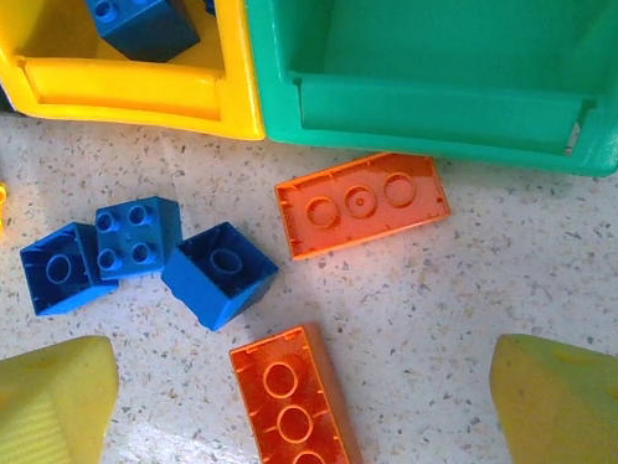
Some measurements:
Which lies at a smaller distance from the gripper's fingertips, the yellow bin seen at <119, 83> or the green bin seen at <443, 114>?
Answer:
The green bin.
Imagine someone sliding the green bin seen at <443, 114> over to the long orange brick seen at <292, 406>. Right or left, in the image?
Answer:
Left.
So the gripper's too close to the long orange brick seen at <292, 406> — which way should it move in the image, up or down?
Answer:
Up.
